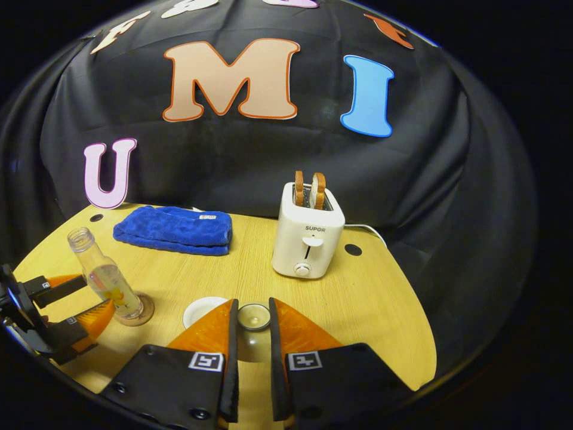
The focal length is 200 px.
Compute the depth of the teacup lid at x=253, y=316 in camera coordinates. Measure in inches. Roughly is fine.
5 inches
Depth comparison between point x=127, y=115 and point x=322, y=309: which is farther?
point x=127, y=115
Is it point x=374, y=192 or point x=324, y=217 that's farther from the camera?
point x=374, y=192
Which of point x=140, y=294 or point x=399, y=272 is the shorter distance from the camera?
point x=140, y=294
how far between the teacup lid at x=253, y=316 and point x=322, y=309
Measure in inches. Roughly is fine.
10 inches
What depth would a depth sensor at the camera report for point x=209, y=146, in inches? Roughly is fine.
21 inches
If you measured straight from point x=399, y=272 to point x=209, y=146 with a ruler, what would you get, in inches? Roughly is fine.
28 inches
